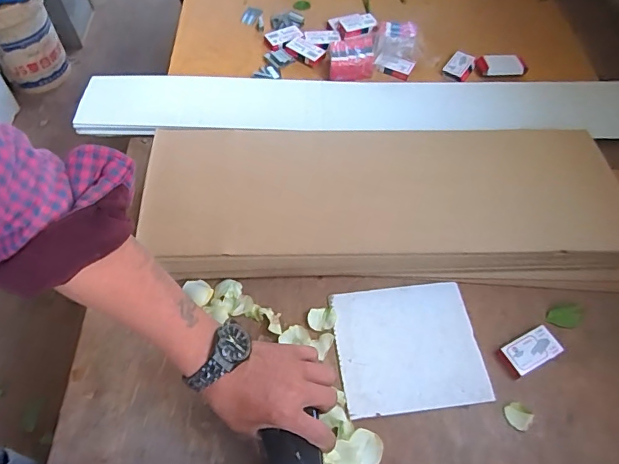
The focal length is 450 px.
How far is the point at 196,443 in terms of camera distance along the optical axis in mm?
485

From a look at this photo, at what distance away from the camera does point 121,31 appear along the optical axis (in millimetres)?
2029

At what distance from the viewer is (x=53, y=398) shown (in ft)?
3.64

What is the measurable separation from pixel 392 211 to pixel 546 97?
1.361 ft

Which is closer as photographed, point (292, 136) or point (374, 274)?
point (374, 274)

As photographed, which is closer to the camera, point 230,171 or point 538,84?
point 230,171

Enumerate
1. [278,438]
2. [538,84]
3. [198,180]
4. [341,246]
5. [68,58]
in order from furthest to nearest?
[68,58] > [538,84] > [198,180] > [341,246] > [278,438]

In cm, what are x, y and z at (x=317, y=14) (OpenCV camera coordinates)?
(1.5, -44.3, 91.2)

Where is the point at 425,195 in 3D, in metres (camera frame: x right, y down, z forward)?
(0.155, -0.049, 0.604)

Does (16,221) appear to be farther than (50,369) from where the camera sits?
No

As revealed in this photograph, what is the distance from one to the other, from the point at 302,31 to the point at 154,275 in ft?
2.11

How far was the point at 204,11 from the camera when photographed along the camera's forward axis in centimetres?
90.8

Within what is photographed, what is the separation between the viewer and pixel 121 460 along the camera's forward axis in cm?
47.6

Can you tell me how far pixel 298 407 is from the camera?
42.1cm

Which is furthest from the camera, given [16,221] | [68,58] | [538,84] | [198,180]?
[68,58]

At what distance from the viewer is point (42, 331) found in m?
1.24

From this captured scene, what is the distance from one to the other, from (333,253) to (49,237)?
0.33 metres

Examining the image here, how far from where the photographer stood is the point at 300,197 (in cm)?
60.6

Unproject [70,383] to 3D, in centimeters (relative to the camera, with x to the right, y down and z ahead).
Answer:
(-27.7, 17.6, 51.1)

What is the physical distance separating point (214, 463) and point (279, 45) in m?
0.70

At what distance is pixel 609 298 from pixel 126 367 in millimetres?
623

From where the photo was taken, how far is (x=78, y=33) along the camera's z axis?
1794 mm

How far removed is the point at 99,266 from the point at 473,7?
0.94 m
